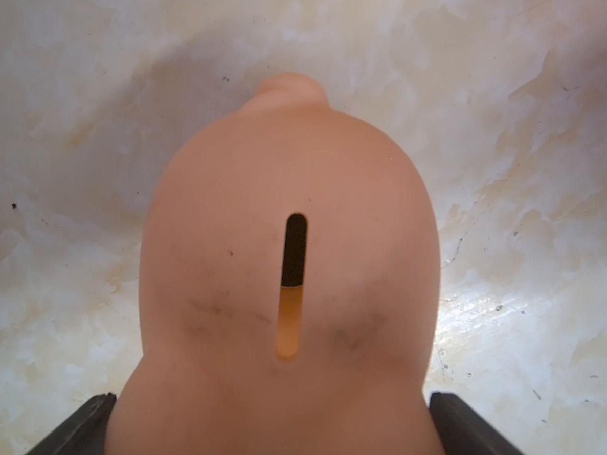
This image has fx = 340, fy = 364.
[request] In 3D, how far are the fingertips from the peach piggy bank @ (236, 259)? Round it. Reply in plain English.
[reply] The gap between the jaw tips and the peach piggy bank @ (236, 259) is about 5 centimeters.
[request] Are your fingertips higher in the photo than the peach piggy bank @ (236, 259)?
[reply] No.
